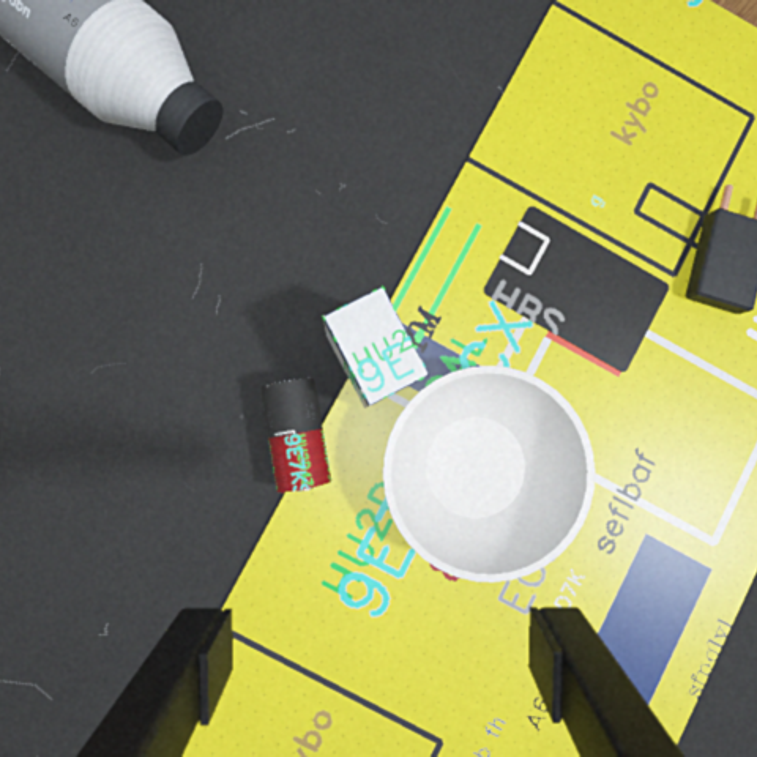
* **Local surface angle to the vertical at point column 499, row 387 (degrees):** 27 deg
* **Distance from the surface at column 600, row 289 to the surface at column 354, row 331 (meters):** 0.15 metres
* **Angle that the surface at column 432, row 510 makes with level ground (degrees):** 41 deg
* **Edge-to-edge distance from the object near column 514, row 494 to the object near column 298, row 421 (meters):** 0.03 metres
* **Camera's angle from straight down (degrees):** 5 deg
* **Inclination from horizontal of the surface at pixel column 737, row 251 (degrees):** 0 deg
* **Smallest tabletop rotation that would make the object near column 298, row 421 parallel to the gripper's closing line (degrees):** 80 deg
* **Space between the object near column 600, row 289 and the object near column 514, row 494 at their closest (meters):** 0.04 metres
